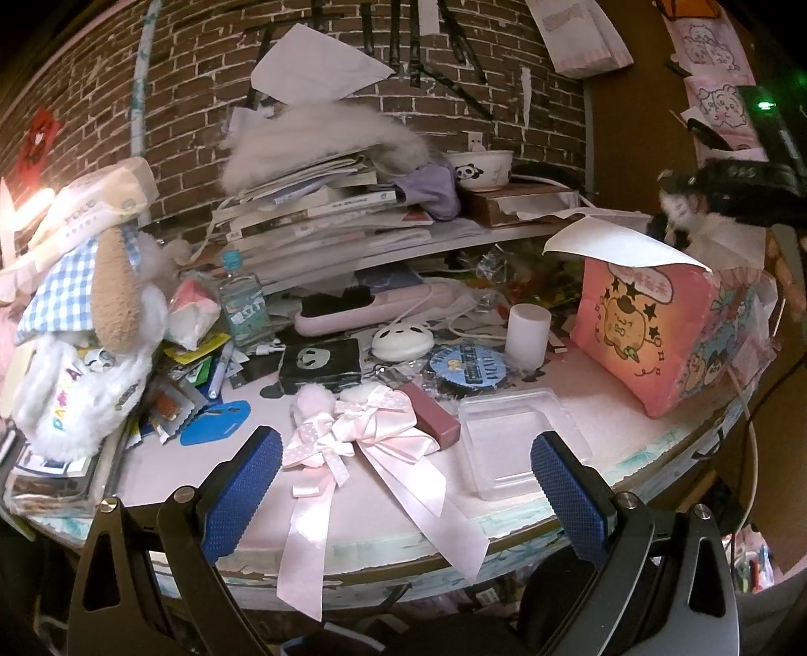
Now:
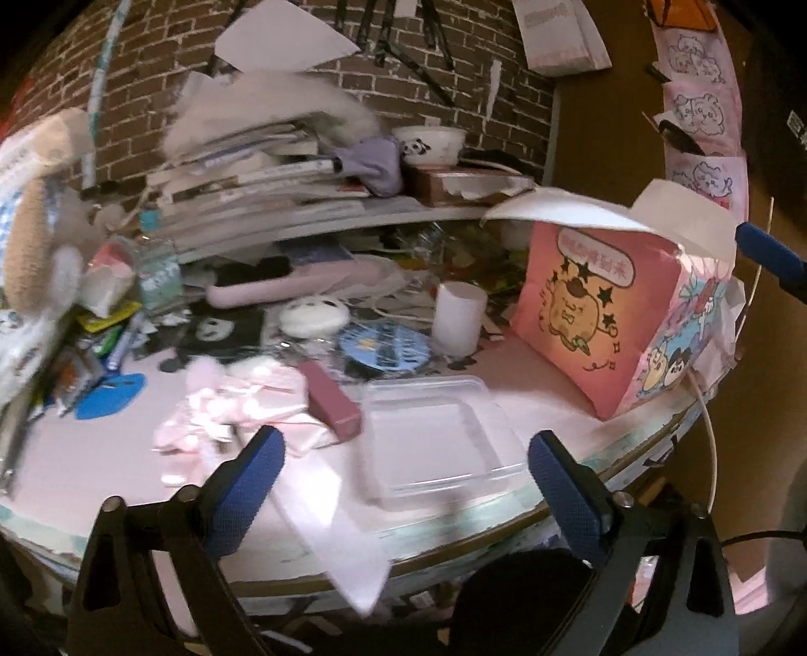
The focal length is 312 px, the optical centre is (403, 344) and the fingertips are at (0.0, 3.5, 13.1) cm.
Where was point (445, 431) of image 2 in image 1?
[526, 435]
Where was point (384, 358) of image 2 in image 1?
[471, 376]
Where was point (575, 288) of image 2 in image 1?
[624, 305]
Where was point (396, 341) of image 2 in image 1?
[478, 361]
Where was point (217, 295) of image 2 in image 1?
[306, 325]
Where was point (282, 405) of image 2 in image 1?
[397, 423]
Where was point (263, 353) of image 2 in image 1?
[365, 378]
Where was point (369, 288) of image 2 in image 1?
[444, 310]
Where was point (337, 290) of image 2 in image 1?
[416, 314]
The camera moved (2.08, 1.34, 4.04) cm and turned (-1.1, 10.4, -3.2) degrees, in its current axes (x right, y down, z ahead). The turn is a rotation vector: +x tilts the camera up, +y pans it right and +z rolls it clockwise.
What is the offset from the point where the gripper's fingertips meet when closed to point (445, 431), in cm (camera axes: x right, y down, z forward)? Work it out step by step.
Same point in image 1: (526, 435)
Lens distortion: too large to triangulate
Estimated depth ≈ 18.2 cm
Right of the camera ≈ 2.6 cm
Down from the camera ≈ 5.3 cm
Offset = (right, down, depth) - fingertips = (2.6, 5.3, 18.2) - (0.0, 3.5, 13.1) = (2.6, 1.8, 5.1) cm
Would closing now pinch that exact spot? no
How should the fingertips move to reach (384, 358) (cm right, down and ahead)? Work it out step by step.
Same point in image 1: (471, 376)
Lens distortion: small
Without the rotation = (471, 376) rotated by (1.1, -10.4, 3.2) degrees = (412, 371)
Parallax in x = 412 - 384 = 28 px
Pixels from centre = 412 - 403 = 9 px
Depth = (focal length * move right - pixels from centre * move ahead) / parallax = (312 * 2.08 - 9 * 4.04) / 28 = (648.96 - 36.36) / 28 = 612.6 / 28 = 21.9 cm
Right of the camera = (x - centre x) * depth / focal length = (384 - 403) * 21.9 / 312 = -1.3 cm
Down from the camera = (y - centre y) * depth / focal length = (358 - 344) * 21.9 / 312 = 1.0 cm
Offset = (right, down, depth) - fingertips = (-1.3, 1.0, 21.9) - (0.0, 3.5, 13.1) = (-1.3, -2.5, 8.8) cm
Would closing now pinch that exact spot? no
